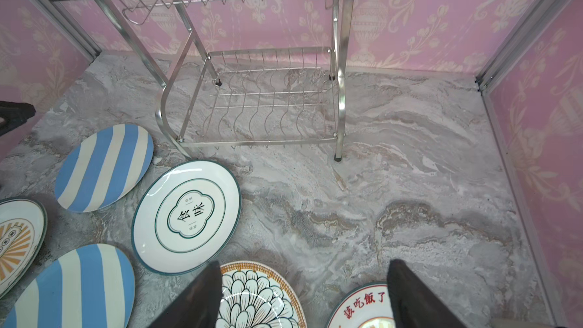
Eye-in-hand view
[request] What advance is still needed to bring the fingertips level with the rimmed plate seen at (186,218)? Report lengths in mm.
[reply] roughly 259 mm
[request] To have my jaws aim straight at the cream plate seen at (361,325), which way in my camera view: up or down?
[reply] down
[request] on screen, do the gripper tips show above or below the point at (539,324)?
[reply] above
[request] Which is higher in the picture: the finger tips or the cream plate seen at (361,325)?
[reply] the finger tips
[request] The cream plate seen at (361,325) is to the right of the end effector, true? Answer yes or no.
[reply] yes
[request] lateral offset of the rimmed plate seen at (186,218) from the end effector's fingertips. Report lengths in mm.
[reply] left 222 mm
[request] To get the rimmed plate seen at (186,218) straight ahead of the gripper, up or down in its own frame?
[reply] down
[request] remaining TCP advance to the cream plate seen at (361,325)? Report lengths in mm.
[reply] roughly 116 mm
